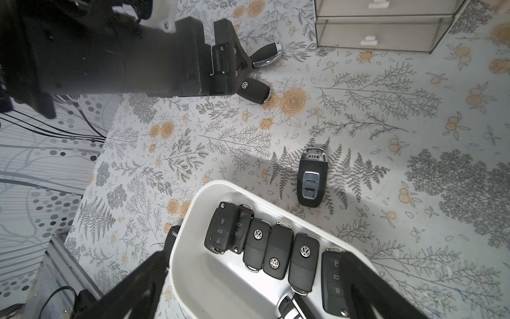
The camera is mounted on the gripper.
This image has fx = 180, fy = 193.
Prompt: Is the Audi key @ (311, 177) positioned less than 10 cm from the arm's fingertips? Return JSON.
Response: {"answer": false}

